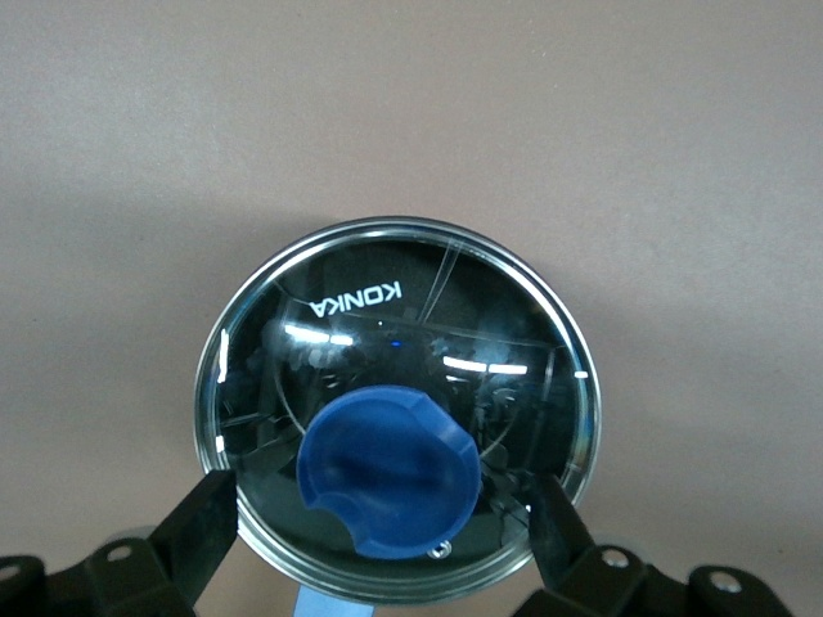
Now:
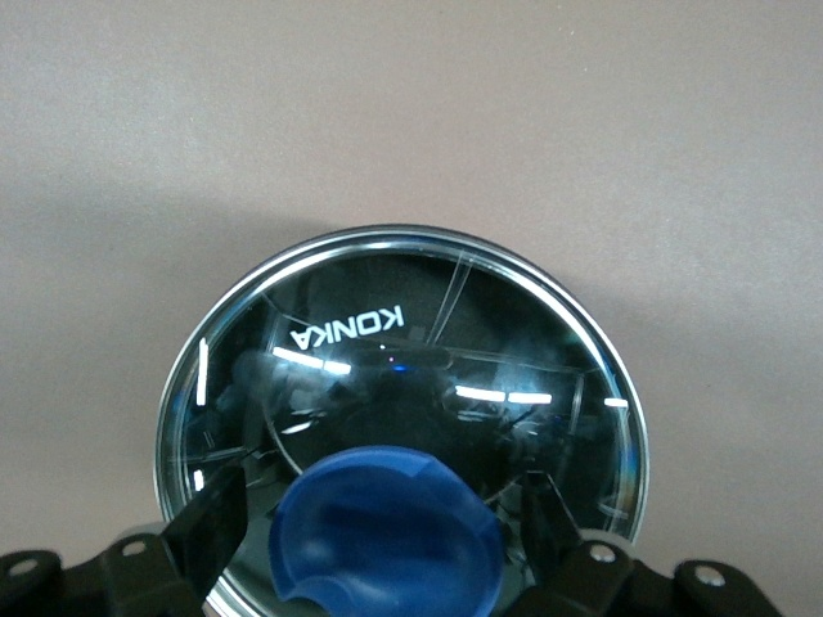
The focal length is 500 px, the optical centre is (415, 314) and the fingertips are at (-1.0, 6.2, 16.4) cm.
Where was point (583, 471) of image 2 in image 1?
[553, 433]
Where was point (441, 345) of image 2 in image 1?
[431, 323]
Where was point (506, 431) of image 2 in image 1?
[487, 396]
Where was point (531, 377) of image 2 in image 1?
[509, 351]
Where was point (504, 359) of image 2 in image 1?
[486, 336]
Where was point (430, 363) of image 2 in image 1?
[422, 337]
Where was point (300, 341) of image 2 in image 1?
[317, 310]
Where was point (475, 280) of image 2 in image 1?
[461, 266]
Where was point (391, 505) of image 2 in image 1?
[392, 434]
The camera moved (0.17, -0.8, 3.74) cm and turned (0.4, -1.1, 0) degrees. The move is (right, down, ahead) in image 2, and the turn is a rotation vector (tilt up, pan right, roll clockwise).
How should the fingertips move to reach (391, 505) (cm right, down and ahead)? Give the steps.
Match in image 1: (392, 434)
Lens distortion: small
Corrected for the turn = (392, 434) rotated by (-0.4, 1.1, 0) degrees = (402, 438)
Shift in y = 438 − 505 = -67 px
Pixels from centre = 438 − 314 = 124 px
Depth = (focal length × move down − pixels from centre × move ahead) ÷ shift = (500 × (-0.8) − 124 × 3.74) ÷ (-67) = (-400 − 463.76) ÷ (-67) = -863.76 ÷ (-67) = 12.9 cm
Right of the camera = (x − centre x) × depth ÷ focal length = (391 − 415) × 12.9 ÷ 500 = -0.6 cm
Down from the camera = (y − centre y) × depth ÷ focal length = (505 − 314) × 12.9 ÷ 500 = 4.9 cm
From the fingertips = (right, down, depth) − fingertips = (-0.6, 4.9, 12.9) − (-1.0, 6.2, 16.4) = (0.4, -1.3, -3.5) cm
If I closed now, would that point be between the fingertips? maybe
